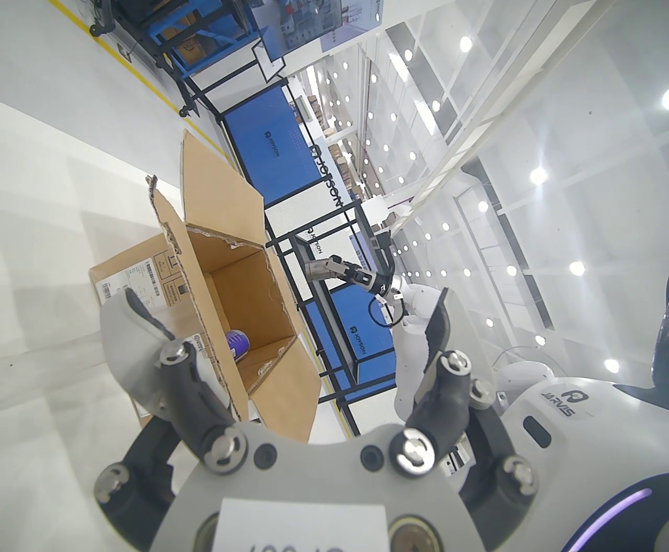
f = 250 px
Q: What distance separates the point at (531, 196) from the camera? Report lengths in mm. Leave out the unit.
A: 3890
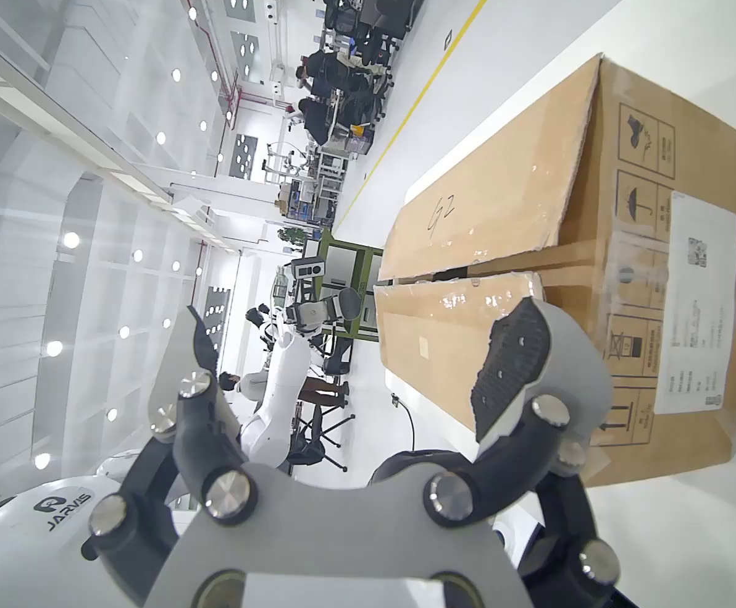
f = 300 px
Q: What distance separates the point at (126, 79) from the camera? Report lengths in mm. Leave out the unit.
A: 3619
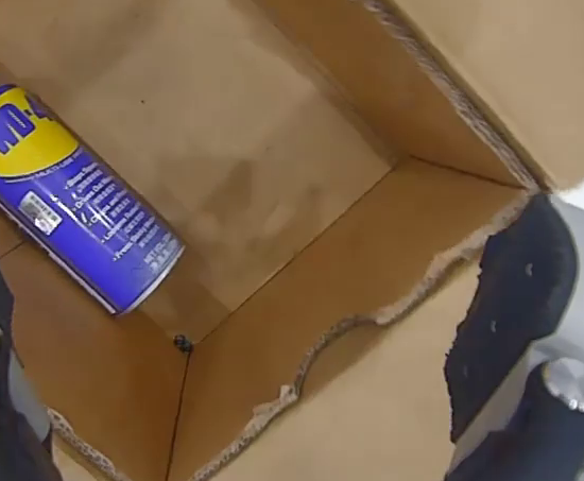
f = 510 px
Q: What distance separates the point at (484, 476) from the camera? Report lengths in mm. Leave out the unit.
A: 72
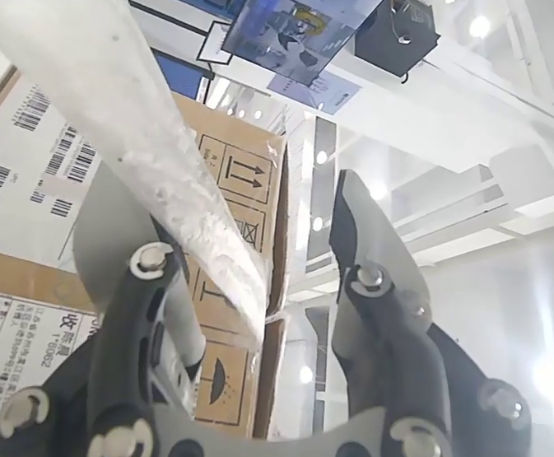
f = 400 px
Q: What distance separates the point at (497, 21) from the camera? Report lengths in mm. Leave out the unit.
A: 4583
